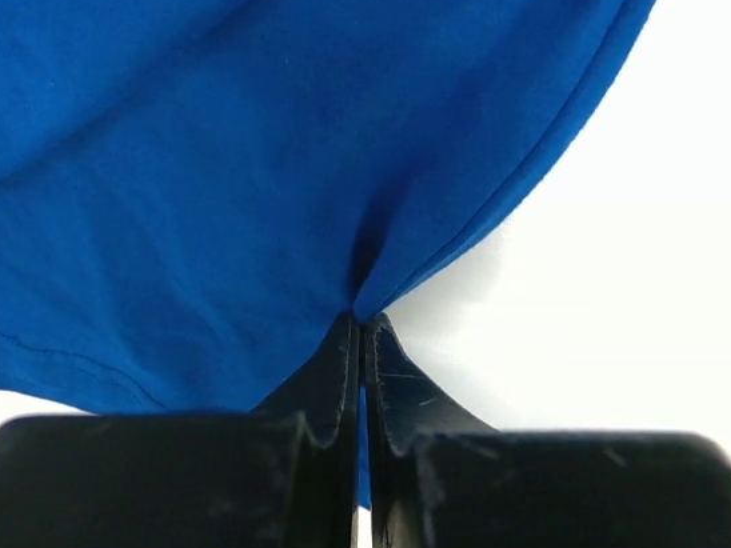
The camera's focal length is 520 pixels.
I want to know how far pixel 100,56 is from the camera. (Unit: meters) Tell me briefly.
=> From the lens, pixel 100,56 is about 0.122 meters away.
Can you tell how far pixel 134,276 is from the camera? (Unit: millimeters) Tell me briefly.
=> Pixel 134,276 is at a depth of 162 millimeters.
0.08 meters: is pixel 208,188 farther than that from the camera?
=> yes
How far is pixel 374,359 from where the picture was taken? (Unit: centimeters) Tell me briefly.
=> From the lens, pixel 374,359 is about 10.6 centimeters away.
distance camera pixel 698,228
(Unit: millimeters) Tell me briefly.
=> From the lens, pixel 698,228 is about 123 millimeters away.
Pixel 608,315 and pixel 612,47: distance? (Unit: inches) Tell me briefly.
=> The estimated distance from pixel 612,47 to pixel 608,315 is 2.7 inches.
